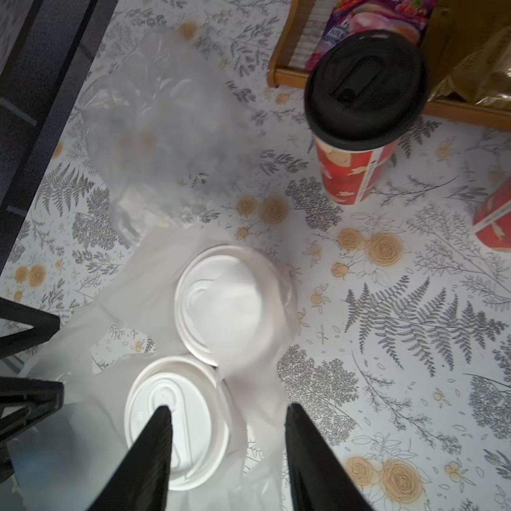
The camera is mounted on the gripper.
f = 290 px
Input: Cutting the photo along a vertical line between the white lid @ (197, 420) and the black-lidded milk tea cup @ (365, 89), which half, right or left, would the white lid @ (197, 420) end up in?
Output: Left
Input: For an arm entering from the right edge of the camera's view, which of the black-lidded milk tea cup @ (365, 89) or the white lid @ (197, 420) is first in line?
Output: The black-lidded milk tea cup
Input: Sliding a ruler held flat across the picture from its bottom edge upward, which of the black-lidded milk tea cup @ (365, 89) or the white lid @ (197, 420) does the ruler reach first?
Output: The white lid
